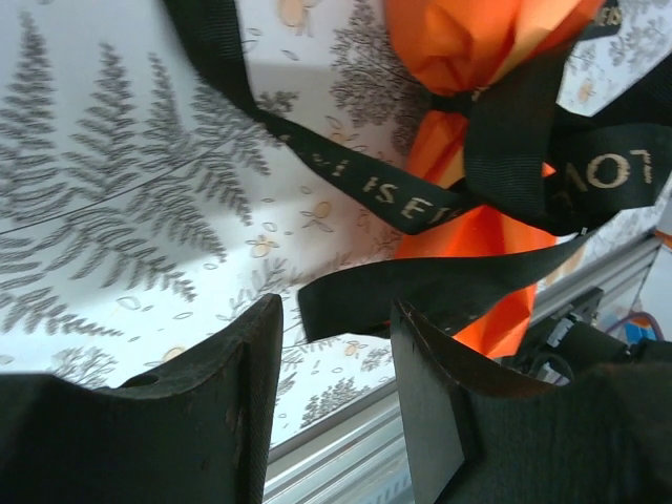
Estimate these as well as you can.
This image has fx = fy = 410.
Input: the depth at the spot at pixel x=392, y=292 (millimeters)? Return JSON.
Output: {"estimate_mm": 158}
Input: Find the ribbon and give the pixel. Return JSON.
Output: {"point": [392, 206]}
